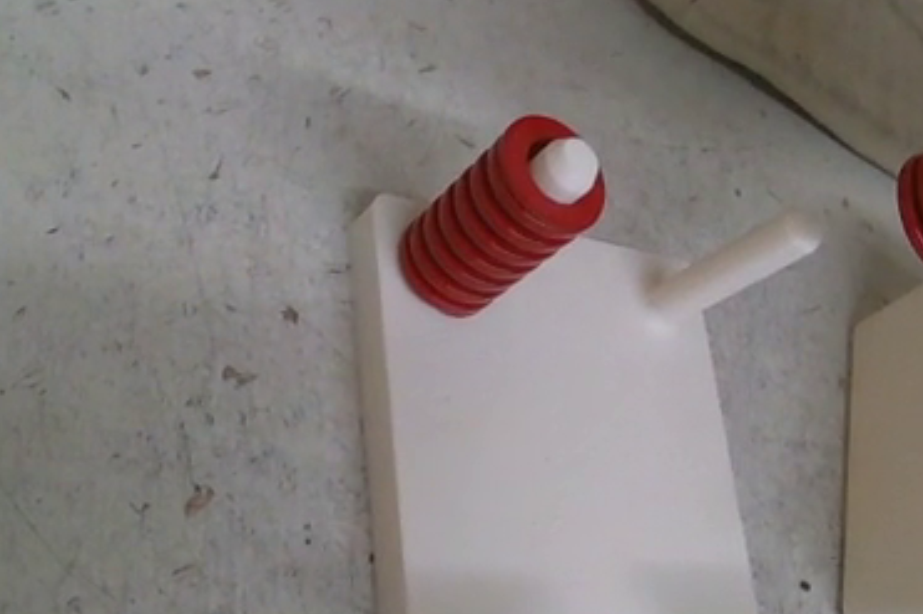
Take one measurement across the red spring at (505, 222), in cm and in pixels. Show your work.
Physical span ≈ 2.8 cm
Opposite edges: (459, 177), (542, 259)
Apparent span = √((542 - 459)² + (259 - 177)²) = 117 px
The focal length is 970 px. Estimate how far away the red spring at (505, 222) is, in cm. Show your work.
Depth = focal length · physical span / apparent span = 970 · 2.8 / 117 = 23.2 cm
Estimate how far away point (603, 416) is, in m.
0.279
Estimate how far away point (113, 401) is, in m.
0.216
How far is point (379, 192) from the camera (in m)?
0.276
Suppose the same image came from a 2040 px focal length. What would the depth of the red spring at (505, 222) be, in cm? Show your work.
Depth = focal length · physical span / apparent span = 2040 · 2.8 / 117 = 48.8 cm
